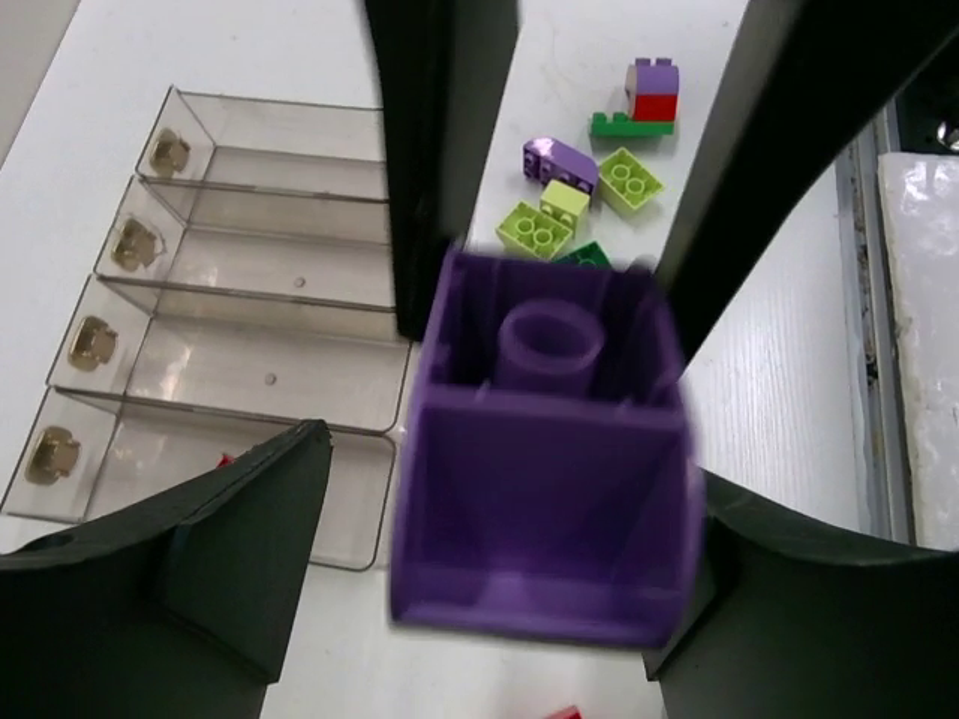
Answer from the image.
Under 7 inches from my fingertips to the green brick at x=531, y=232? Nope
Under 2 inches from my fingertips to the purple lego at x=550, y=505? Nope
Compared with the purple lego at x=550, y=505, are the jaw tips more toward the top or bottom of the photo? Top
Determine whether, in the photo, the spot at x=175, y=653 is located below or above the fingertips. Below
